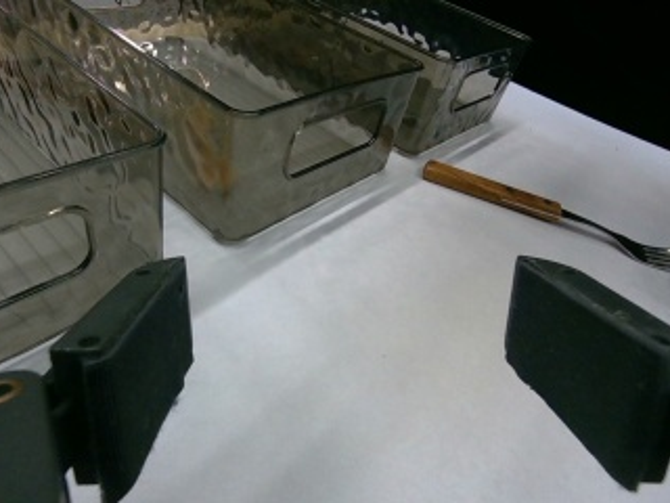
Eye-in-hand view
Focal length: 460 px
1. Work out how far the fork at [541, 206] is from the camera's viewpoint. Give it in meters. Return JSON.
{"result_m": 0.322}
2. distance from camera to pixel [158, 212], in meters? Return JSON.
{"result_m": 0.180}
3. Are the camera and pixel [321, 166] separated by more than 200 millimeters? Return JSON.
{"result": true}
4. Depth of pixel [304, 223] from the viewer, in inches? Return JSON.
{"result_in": 10.6}
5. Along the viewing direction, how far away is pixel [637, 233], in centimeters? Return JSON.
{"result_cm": 34.8}
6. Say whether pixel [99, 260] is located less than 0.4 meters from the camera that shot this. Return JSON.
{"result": true}
